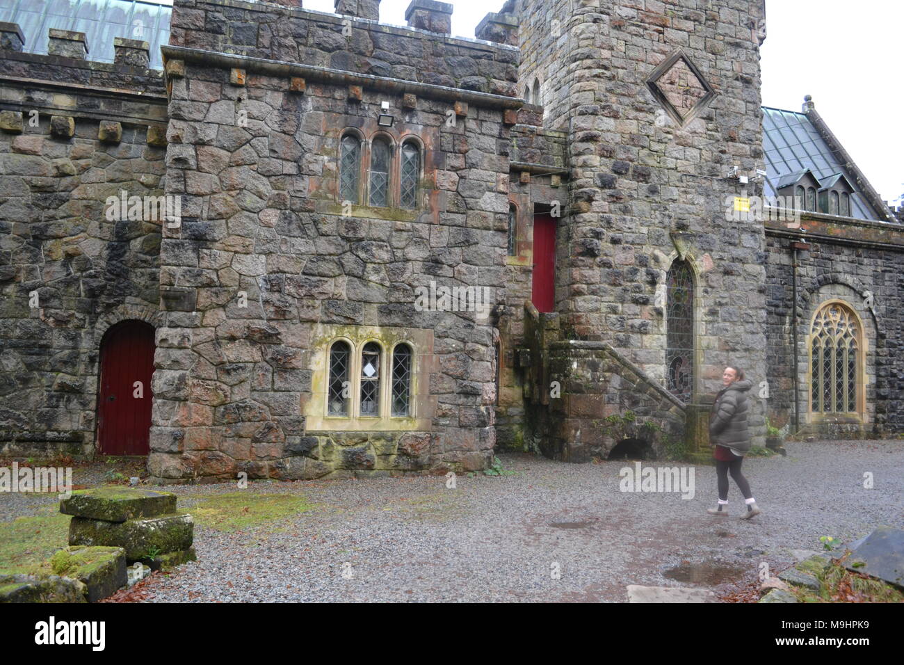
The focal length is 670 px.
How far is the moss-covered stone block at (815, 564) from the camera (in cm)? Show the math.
Endpoints: (795, 566), (829, 566)
Physical size ≈ 26.0 cm
Size in pixels = 829 − 795 = 34 px
Depth = focal length × physical size ÷ size in pixels = 670 × 26.0 ÷ 34 = 512.4 cm
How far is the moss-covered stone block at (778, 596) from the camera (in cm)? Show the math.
Endpoints: (758, 601), (798, 601)
Physical size ≈ 25.9 cm
Size in pixels = 798 − 758 = 40 px
Depth = focal length × physical size ÷ size in pixels = 670 × 25.9 ÷ 40 = 433.8 cm
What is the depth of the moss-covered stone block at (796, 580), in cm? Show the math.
Endpoints: (780, 572), (819, 585)
Physical size ≈ 29.2 cm
Size in pixels = √((819 − 780)² + (585 − 572)²) = 41 px
Depth = focal length × physical size ÷ size in pixels = 670 × 29.2 ÷ 41 = 477.2 cm
